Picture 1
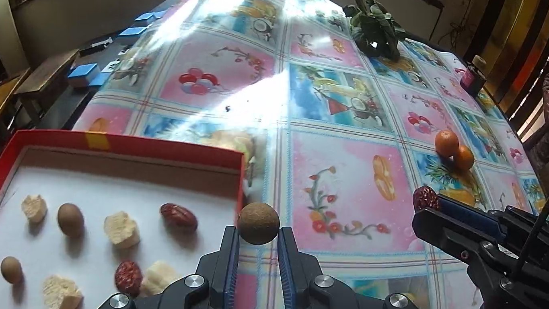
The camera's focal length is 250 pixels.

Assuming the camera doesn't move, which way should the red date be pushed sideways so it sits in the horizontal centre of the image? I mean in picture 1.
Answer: right
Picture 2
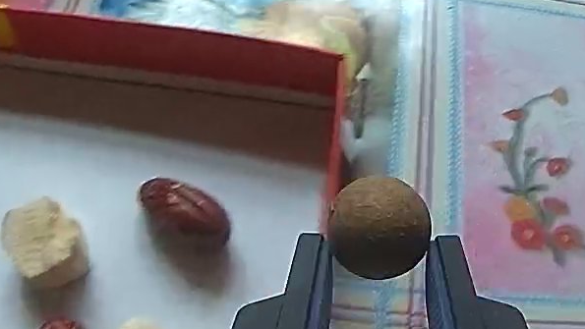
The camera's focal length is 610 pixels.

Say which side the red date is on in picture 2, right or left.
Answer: left
